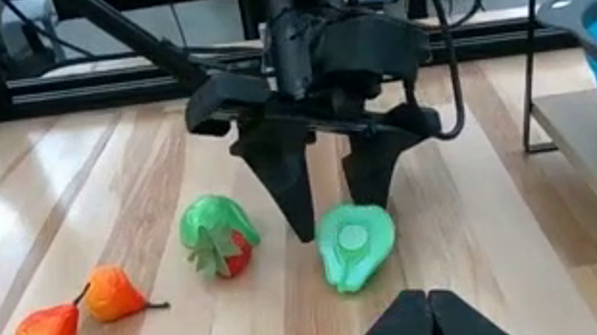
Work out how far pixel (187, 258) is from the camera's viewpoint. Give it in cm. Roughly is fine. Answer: Maybe 45 cm.
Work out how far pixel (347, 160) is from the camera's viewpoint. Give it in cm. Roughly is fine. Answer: Maybe 46 cm.
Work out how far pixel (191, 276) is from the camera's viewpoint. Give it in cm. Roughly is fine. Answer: Maybe 43 cm.
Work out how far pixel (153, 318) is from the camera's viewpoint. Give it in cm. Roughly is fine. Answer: Maybe 40 cm.
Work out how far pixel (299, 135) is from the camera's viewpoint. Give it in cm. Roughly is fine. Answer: Maybe 39 cm.
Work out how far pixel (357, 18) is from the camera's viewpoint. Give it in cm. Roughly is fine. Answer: Maybe 39 cm.
